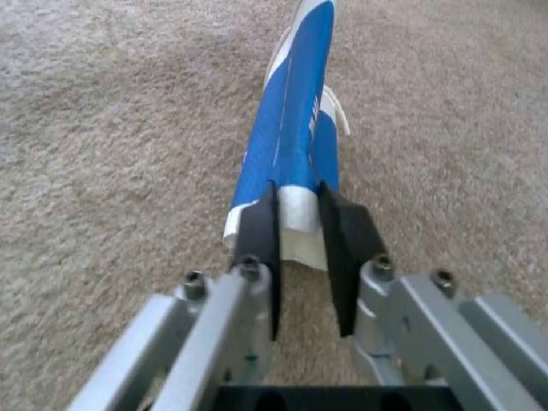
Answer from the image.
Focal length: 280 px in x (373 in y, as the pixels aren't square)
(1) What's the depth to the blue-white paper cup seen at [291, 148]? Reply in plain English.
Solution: The blue-white paper cup seen at [291, 148] appears at a camera distance of 13.6 cm.
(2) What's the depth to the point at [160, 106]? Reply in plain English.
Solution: The point at [160, 106] appears at a camera distance of 20.4 cm.
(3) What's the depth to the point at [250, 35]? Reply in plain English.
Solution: The point at [250, 35] appears at a camera distance of 28.1 cm.
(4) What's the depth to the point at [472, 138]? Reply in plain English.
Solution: The point at [472, 138] appears at a camera distance of 22.9 cm.
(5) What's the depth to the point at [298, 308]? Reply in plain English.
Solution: The point at [298, 308] appears at a camera distance of 13.8 cm.
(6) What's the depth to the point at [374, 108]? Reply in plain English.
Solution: The point at [374, 108] appears at a camera distance of 23.7 cm.
